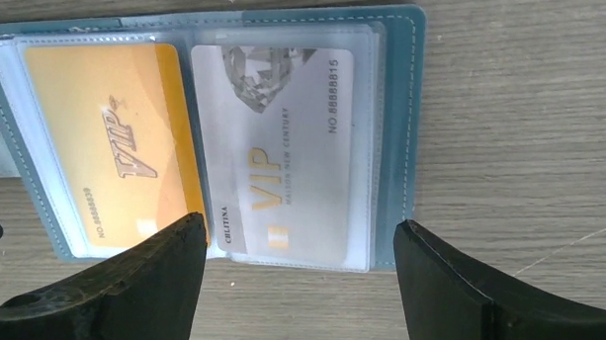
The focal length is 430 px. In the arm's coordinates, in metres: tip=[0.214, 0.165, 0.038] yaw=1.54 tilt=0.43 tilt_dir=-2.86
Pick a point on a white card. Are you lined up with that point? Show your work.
White card: pixel (275, 90)
Going straight down, the gripper lands at: (305, 206)
Offset right in the image ≈ -0.010 m
Offset up in the image ≈ 0.045 m
Image right, in the arm's axes = (cos(yaw), sin(yaw)) = (cos(1.54), sin(1.54)) = (0.031, 1.000)
Image up, in the arm's axes = (-sin(yaw), cos(yaw)) = (-1.000, 0.031)
Move = offset right · image right + offset up · image up = -0.010 · (0.031, 1.000) + 0.045 · (-1.000, 0.031) = (-0.045, -0.009) m
New position = tip + move = (0.214, 0.165) + (-0.045, -0.009) = (0.169, 0.156) m
Length of the move = √((-0.045)² + (-0.009)²) = 0.046 m
Lined up (within 0.02 m)? 0.046 ≥ 0.02, so no
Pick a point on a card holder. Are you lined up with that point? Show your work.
Card holder: pixel (233, 115)
Going straight down, the gripper lands at: (305, 206)
Offset right in the image ≈ -0.026 m
Offset up in the image ≈ 0.035 m
Image right, in the arm's axes = (cos(yaw), sin(yaw)) = (cos(1.54), sin(1.54)) = (0.031, 1.000)
Image up, in the arm's axes = (-sin(yaw), cos(yaw)) = (-1.000, 0.031)
Move = offset right · image right + offset up · image up = -0.026 · (0.031, 1.000) + 0.035 · (-1.000, 0.031) = (-0.036, -0.025) m
New position = tip + move = (0.214, 0.165) + (-0.036, -0.025) = (0.178, 0.140) m
Length of the move = √((-0.036)² + (-0.025)²) = 0.044 m
Lined up (within 0.02 m)? 0.044 ≥ 0.02, so no
